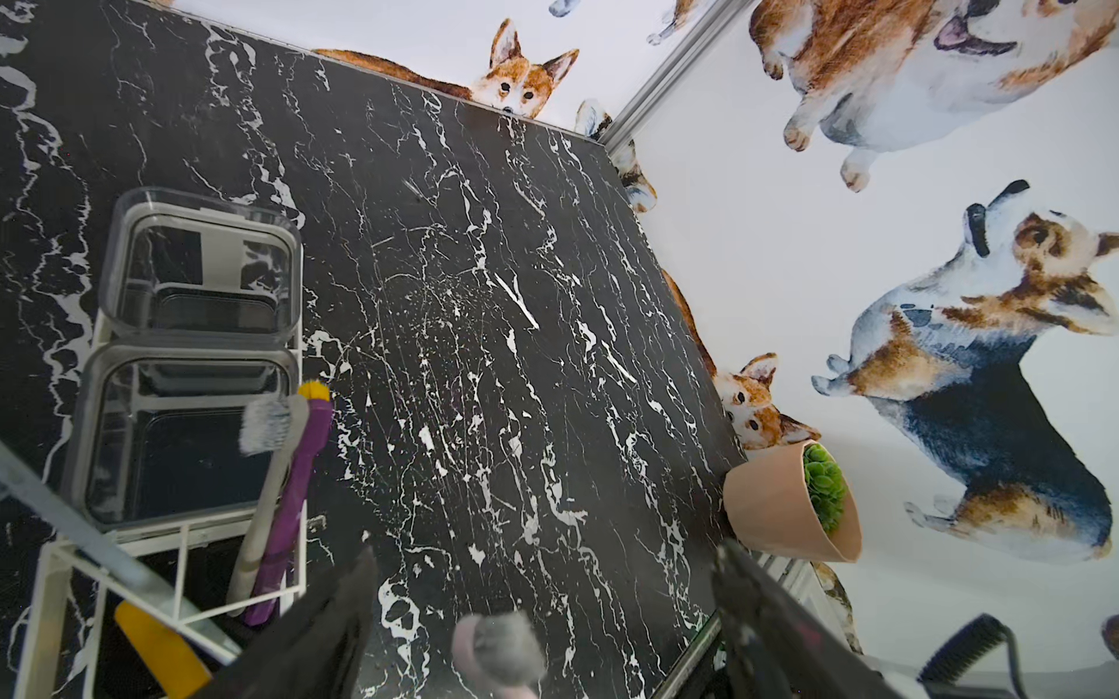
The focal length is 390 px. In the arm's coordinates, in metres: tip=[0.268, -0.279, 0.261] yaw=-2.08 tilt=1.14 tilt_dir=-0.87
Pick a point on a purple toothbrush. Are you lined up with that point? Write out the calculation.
Purple toothbrush: pixel (320, 411)
Spot straight below the gripper: (324, 583)
Offset right in the image ≈ -0.049 m
Offset up in the image ≈ 0.046 m
Image right, in the arm's axes = (cos(yaw), sin(yaw)) = (cos(-2.08), sin(-2.08)) = (-0.487, -0.873)
Image up, in the arm's axes = (-sin(yaw), cos(yaw)) = (0.873, -0.487)
Move = offset right × image right + offset up × image up = -0.049 × (-0.487, -0.873) + 0.046 × (0.873, -0.487) = (0.064, 0.020) m
Goal = tip + move = (0.268, -0.279) + (0.064, 0.020) = (0.332, -0.259) m
Length of the move = √(0.064² + 0.020²) = 0.067 m
Lined up (within 0.02 m)? 0.067 ≥ 0.02, so no
